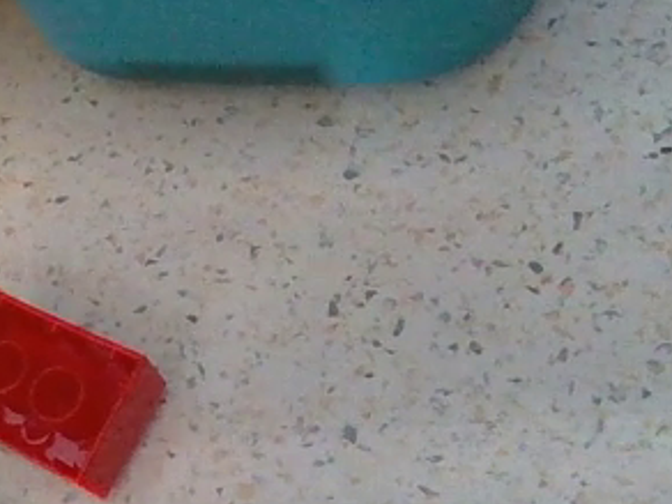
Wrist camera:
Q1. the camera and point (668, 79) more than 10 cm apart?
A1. yep

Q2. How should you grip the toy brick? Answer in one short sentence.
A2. Grip it firmly by two opposite straight sides.

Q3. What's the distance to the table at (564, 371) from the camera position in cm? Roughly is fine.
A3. 21

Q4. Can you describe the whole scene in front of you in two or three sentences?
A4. A pale surface speckled with grey and tan flecks fills most of the view. A shiny red plastic brick sits at the lower left, partly out of frame. At the top is part of a smooth teal object with rounded corners.

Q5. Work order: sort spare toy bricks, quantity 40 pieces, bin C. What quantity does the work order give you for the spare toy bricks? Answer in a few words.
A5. 40 pieces

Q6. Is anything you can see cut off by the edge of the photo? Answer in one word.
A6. Yes

